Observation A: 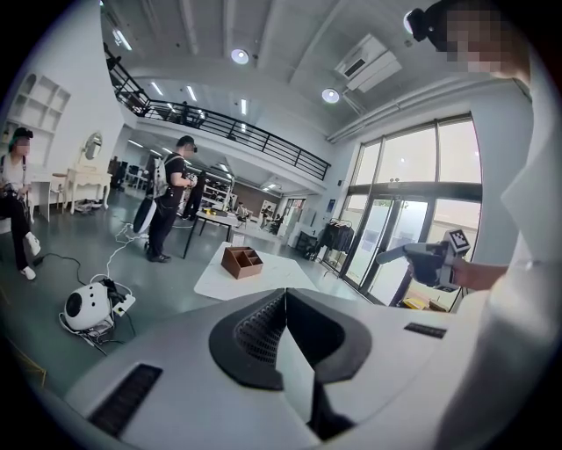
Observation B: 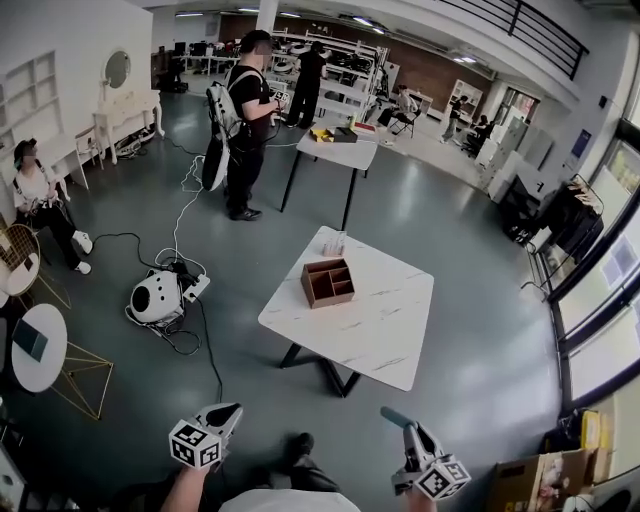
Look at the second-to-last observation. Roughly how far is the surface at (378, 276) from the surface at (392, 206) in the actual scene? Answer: 1.62 m
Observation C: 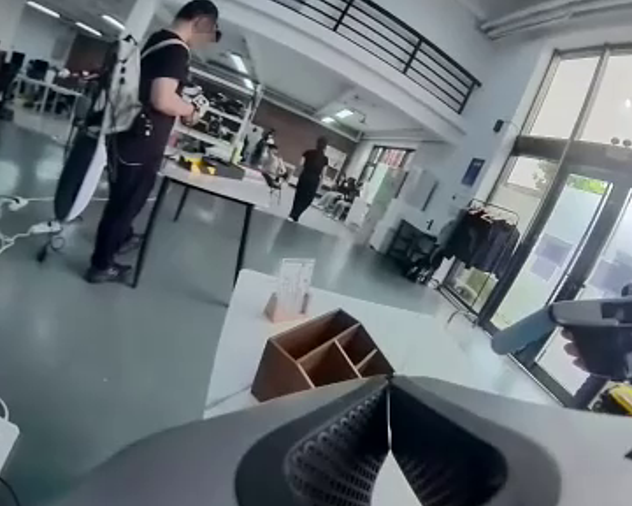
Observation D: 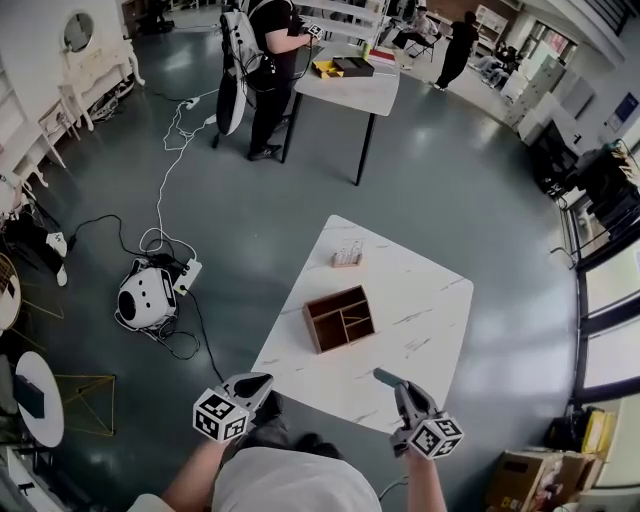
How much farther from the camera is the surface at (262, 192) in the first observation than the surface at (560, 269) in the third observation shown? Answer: 5.09 m
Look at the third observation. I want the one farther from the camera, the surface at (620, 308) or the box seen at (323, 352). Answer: the box seen at (323, 352)
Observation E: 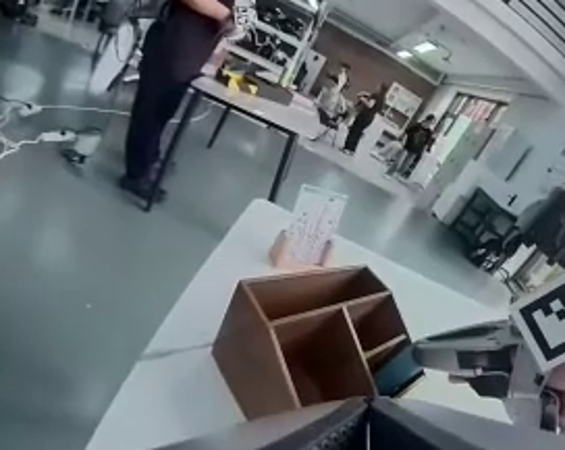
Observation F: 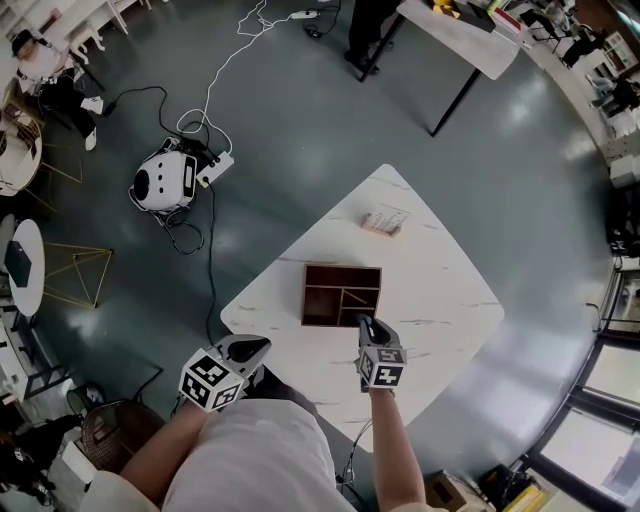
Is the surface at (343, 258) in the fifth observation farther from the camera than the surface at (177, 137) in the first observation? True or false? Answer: false
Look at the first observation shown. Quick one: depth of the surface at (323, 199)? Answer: 4.77 m
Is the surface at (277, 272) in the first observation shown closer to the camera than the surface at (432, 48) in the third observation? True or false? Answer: true
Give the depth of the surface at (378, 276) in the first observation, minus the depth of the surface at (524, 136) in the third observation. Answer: -0.45 m
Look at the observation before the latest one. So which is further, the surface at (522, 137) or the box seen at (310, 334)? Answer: the surface at (522, 137)
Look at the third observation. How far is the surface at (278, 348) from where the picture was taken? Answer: 0.36 m
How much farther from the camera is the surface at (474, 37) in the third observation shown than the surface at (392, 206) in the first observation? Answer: 0.85 m
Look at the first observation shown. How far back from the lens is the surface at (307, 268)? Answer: 3.43 m
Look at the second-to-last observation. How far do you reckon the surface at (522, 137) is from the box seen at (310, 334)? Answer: 4.63 m
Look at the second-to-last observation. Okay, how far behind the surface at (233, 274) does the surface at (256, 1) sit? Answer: 3.09 m
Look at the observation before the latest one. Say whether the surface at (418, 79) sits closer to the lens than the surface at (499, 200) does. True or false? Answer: false
